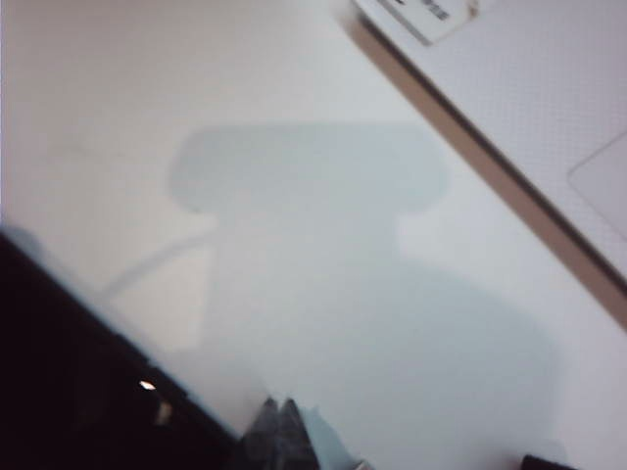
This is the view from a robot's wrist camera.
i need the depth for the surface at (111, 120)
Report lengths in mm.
151 millimeters.
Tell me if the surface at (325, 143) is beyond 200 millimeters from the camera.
No.
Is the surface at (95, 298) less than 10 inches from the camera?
Yes.
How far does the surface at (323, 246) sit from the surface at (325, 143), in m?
0.034 meters.
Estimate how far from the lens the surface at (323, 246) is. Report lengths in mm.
127 millimeters.
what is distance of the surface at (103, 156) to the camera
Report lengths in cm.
14.6 centimeters.
